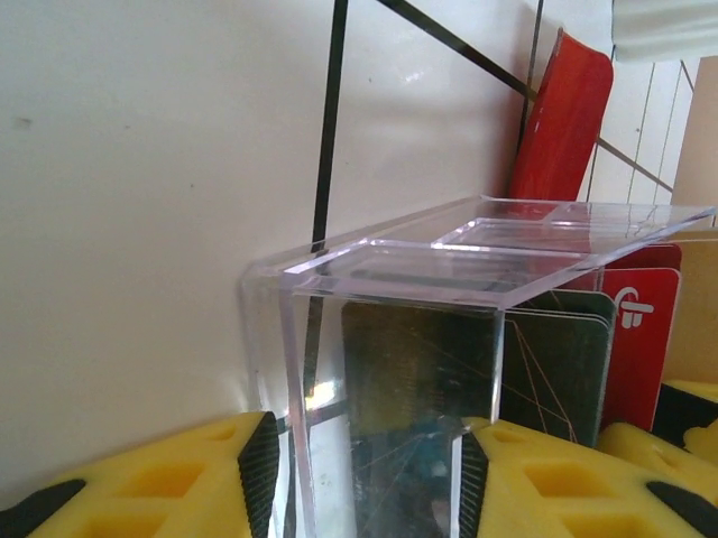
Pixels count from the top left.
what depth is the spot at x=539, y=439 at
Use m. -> 0.076 m, roughly.
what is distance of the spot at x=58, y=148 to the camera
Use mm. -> I'd estimate 61 mm.
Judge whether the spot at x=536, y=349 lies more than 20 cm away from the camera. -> No.
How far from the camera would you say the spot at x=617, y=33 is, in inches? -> 8.9 in or so.
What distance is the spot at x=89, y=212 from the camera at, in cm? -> It's 6.6 cm away.
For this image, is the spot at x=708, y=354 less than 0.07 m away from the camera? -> No.
